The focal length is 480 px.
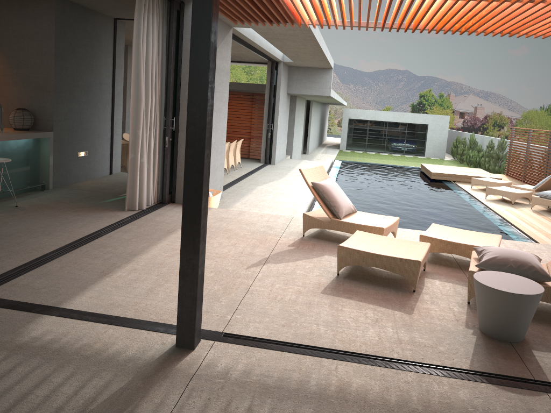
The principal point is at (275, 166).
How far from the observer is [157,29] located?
6.62 metres

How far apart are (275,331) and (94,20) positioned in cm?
685

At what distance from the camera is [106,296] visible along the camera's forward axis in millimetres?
3689

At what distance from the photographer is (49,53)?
23.7 ft

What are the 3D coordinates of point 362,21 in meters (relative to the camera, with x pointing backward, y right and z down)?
(-7.00, 1.29, -2.13)

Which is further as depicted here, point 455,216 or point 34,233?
point 455,216

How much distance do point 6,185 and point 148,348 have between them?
4.91 m

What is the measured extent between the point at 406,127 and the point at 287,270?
28151 mm

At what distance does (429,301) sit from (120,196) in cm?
498

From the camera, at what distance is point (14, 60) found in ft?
24.1

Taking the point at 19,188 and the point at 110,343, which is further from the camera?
the point at 19,188

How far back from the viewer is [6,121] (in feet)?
24.6

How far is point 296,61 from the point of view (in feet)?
47.7

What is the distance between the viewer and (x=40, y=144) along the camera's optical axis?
289 inches

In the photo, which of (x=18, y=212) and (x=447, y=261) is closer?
(x=447, y=261)

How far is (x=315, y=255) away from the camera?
5.12 metres

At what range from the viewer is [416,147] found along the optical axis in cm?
3116

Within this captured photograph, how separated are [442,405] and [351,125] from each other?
97.6 ft

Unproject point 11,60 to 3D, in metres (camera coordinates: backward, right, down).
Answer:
(-7.35, -4.09, -1.64)

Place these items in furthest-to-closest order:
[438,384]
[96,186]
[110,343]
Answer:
[96,186]
[110,343]
[438,384]

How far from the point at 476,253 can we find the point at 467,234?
0.87 metres

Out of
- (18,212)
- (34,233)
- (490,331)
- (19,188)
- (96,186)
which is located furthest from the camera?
(96,186)

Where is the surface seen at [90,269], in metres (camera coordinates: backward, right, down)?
(-4.24, -1.65, 0.92)
